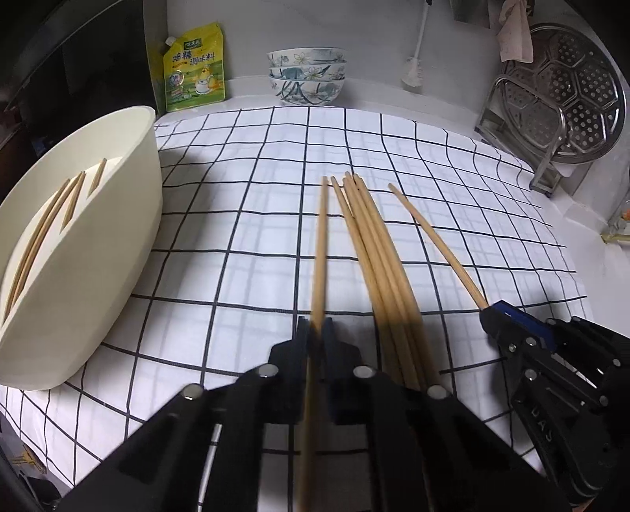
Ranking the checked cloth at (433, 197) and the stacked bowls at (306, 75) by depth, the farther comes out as the stacked bowls.
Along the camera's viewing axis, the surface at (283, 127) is 25.8cm out.
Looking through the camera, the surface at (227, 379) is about 10.9cm away.
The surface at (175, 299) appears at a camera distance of 13.2cm.
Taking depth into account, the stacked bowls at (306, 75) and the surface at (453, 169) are 23.1cm apart.
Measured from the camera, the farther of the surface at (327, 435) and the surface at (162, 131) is the surface at (162, 131).
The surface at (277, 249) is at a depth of 16.0cm.
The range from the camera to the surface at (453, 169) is 25.5cm.
